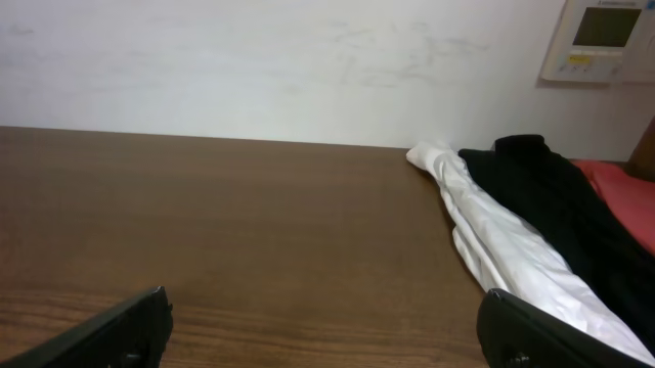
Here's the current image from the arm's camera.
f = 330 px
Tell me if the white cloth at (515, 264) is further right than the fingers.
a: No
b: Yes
b

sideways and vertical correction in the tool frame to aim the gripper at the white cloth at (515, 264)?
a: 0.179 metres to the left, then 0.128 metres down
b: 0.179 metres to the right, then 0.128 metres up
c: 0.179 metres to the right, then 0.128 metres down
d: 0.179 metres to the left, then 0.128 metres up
c

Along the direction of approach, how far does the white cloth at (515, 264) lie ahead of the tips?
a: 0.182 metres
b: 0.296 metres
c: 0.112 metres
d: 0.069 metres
a

